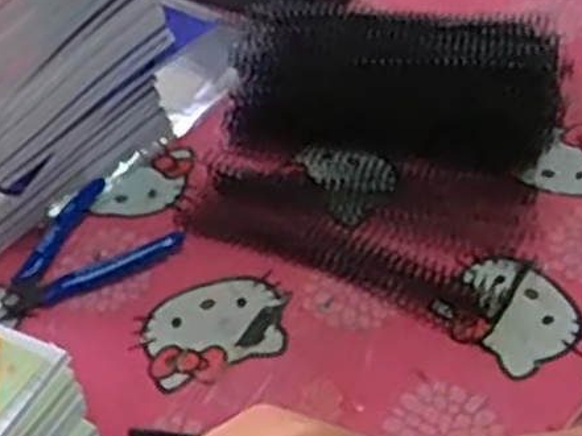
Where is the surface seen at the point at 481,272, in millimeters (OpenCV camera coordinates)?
(115, 33, 587)

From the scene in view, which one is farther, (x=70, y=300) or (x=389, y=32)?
(x=389, y=32)

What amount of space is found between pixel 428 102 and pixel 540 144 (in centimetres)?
8.2

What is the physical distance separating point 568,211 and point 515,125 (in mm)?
73

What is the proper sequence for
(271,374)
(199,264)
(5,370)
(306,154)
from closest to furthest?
(5,370), (271,374), (199,264), (306,154)

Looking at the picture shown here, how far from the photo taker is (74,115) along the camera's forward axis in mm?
628

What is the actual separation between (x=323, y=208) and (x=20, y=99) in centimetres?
20.4

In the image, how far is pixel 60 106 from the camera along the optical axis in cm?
61.4

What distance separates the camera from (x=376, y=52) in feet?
2.159

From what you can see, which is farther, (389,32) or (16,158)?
(389,32)

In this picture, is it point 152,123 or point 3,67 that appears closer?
point 3,67

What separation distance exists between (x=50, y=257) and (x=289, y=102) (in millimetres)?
191

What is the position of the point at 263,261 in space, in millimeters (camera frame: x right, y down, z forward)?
(-17, 27, 609)

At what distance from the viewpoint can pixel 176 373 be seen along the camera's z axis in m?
0.553

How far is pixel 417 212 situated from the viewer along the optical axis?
2.054 ft

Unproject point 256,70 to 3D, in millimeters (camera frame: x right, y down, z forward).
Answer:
(-24, -105, 683)

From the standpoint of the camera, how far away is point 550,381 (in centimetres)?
53.9

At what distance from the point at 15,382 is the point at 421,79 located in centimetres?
33.4

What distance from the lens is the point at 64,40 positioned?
1.978ft

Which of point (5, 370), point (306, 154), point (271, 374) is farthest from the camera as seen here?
point (306, 154)

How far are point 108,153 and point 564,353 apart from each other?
323 millimetres

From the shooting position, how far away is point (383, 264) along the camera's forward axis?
1.949 ft

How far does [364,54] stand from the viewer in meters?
0.655
